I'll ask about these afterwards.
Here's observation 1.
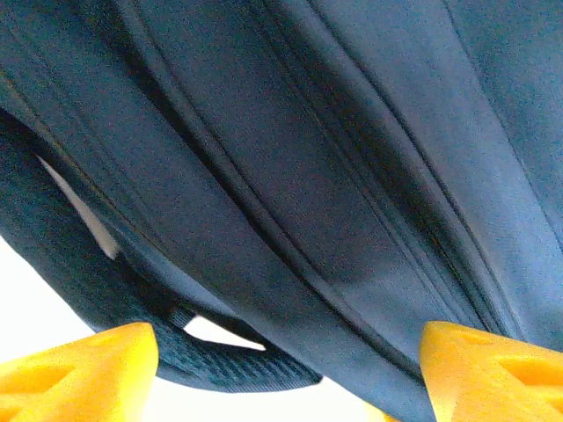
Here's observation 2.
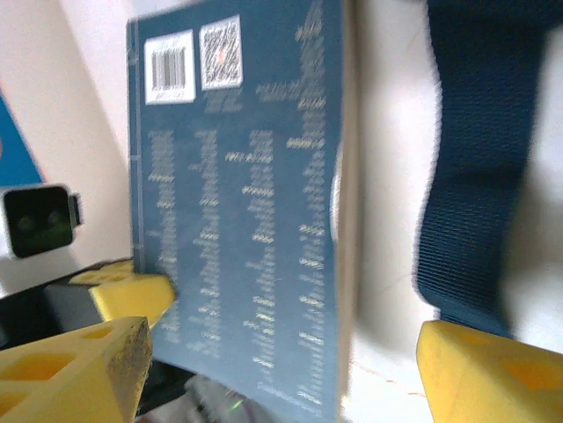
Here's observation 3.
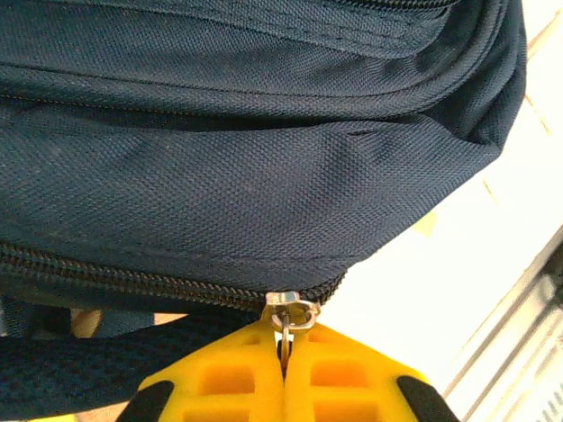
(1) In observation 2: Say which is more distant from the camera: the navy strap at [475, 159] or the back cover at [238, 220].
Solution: back cover
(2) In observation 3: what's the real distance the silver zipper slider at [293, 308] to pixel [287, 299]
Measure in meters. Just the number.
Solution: 0.003
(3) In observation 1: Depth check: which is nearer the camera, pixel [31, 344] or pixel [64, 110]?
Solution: pixel [64, 110]
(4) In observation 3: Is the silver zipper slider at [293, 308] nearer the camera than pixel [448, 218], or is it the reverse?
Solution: silver zipper slider at [293, 308]
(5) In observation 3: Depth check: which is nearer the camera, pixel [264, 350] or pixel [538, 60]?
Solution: pixel [264, 350]
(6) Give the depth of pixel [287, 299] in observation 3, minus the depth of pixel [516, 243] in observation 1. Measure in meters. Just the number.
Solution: -0.041
